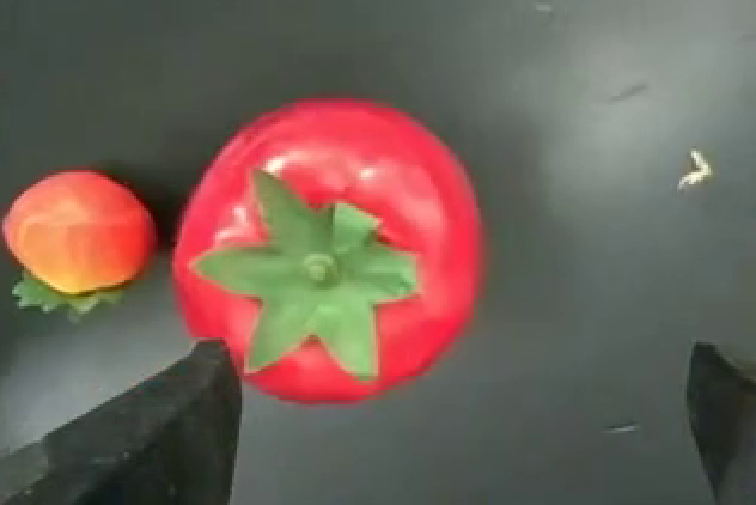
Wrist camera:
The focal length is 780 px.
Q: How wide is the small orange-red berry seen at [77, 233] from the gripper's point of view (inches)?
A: ~1.3in
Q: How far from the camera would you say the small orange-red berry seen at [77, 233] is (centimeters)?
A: ~17.8cm
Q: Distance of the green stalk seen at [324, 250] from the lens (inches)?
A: ~6.0in
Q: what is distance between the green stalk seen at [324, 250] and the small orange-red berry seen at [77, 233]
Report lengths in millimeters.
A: ~65mm
